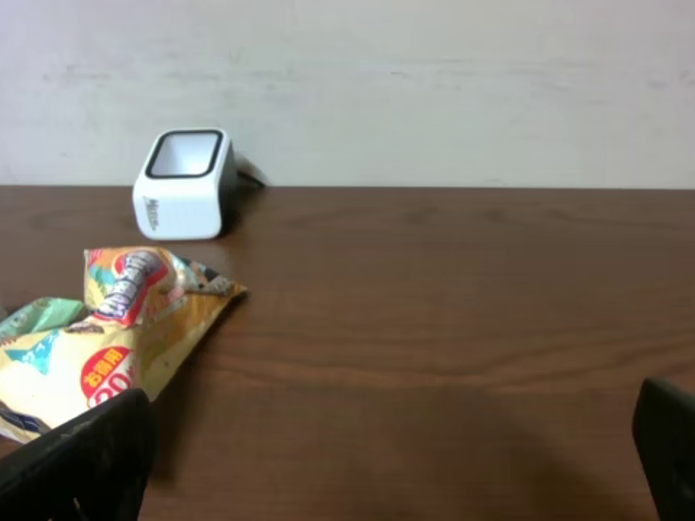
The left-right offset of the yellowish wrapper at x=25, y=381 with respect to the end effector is 17.6 centimeters left.
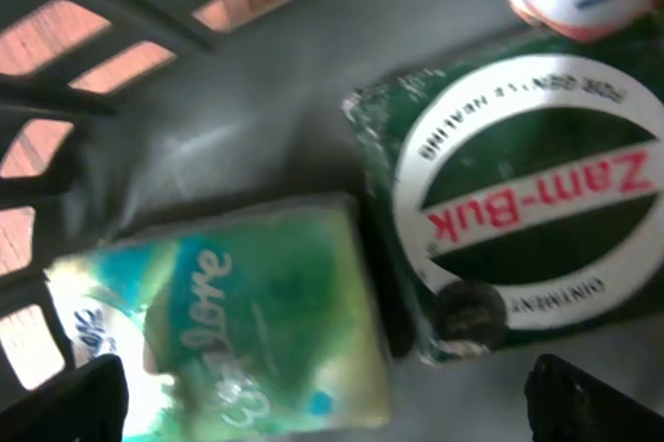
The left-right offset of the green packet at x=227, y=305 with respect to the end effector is 2.0 centimeters left.
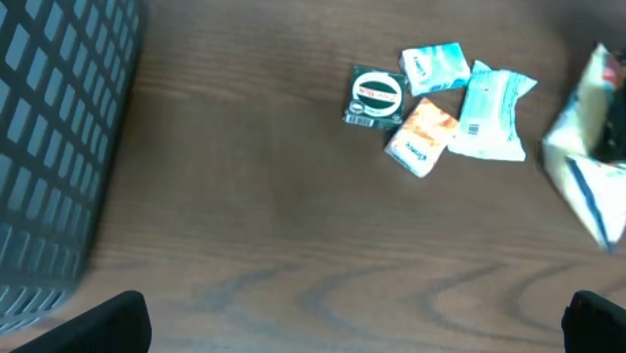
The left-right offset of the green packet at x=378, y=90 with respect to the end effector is 2.7 centimeters right.
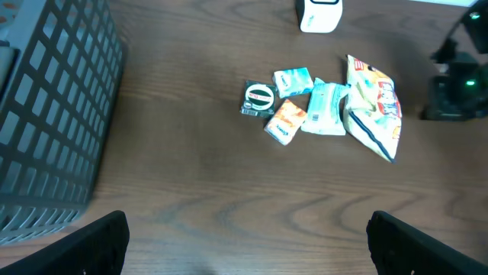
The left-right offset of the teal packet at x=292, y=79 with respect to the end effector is 9.2 centimeters right.
